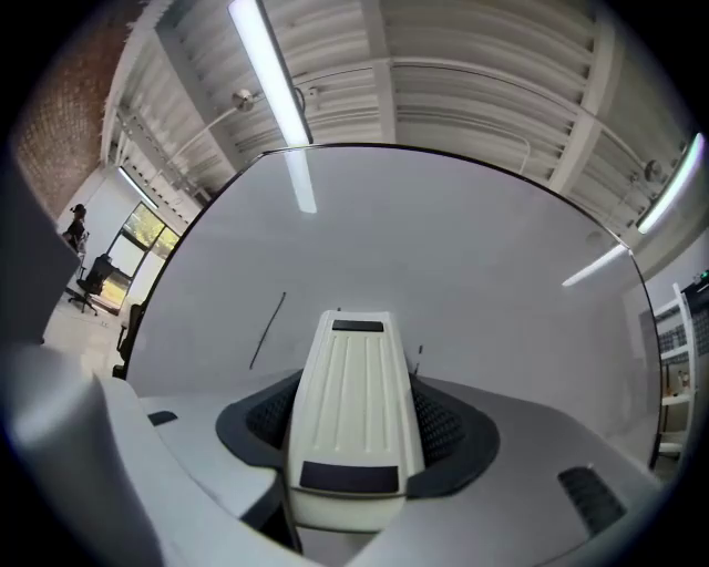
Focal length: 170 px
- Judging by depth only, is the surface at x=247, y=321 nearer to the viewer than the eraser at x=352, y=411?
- no
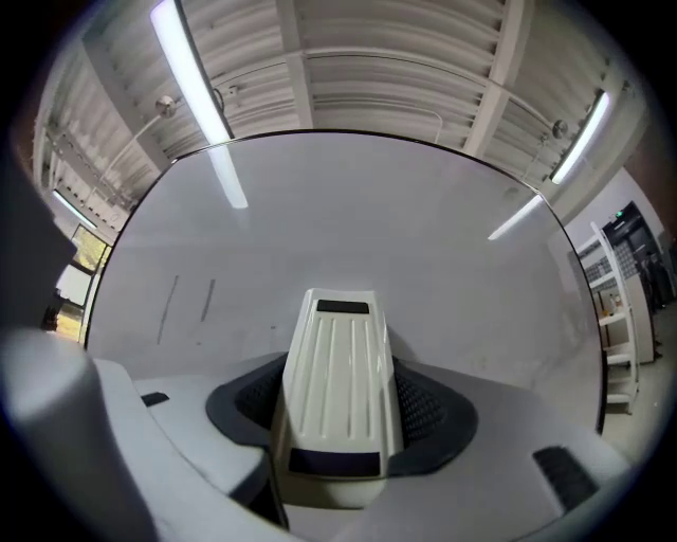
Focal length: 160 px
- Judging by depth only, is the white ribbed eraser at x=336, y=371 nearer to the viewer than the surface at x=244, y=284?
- yes
